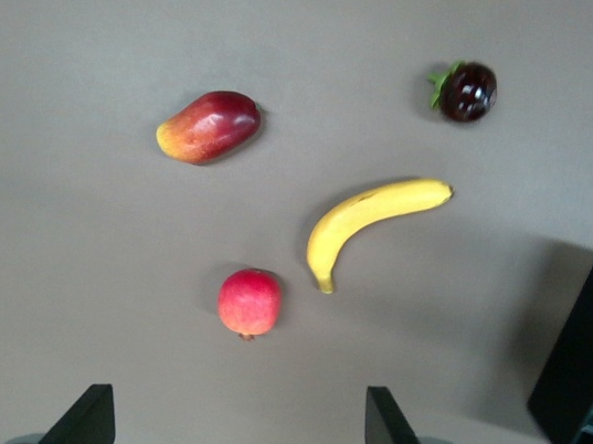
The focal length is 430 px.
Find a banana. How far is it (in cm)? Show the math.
Position in the image: (419, 194)
Edges: (311, 266), (422, 178)
Size in pixels = √((422 - 311)² + (266 - 178)²) = 142 px
Physical size ≈ 16.3 cm
Distance = focal length × physical size / size in pixels = 430 × 16.3 / 142 = 49.4 cm
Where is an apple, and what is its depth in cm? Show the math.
Position in the image: (252, 294)
Edges: (240, 336), (257, 269)
Size in pixels = √((257 - 240)² + (336 - 269)²) = 69 px
Physical size ≈ 8.2 cm
Distance = focal length × physical size / size in pixels = 430 × 8.2 / 69 = 51.1 cm
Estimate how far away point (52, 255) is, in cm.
57.9
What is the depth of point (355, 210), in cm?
48.6
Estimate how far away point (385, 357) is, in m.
0.558
